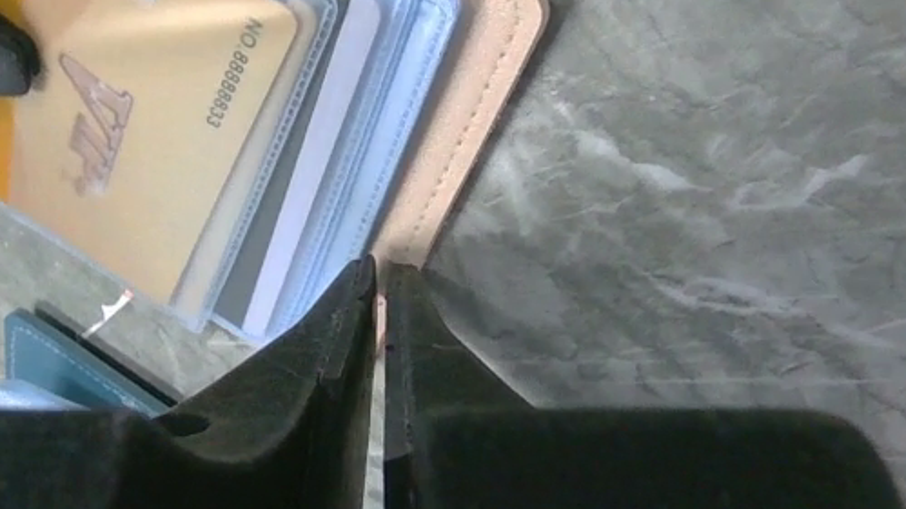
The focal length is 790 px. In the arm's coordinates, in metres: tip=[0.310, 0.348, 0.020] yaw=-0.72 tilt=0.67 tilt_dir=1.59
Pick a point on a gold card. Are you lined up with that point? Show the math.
Gold card: pixel (104, 155)
Going straight down, the gripper lands at: (396, 263)
Gap right in the image: about -0.054 m
Gap up in the image: about 0.019 m
Image right, in the arm's axes = (cos(yaw), sin(yaw)) = (cos(-0.72), sin(-0.72)) = (0.752, -0.659)
Image up, in the arm's axes = (-sin(yaw), cos(yaw)) = (0.659, 0.752)
Move = gap right * image right + gap up * image up = -0.054 * (0.752, -0.659) + 0.019 * (0.659, 0.752) = (-0.028, 0.050) m
Goal = tip + move = (0.310, 0.348) + (-0.028, 0.050) = (0.282, 0.398) m
Distance to move = sqrt((-0.028)^2 + 0.050^2) = 0.057 m
Lined up (within 0.02 m)? 0.057 >= 0.02, so no
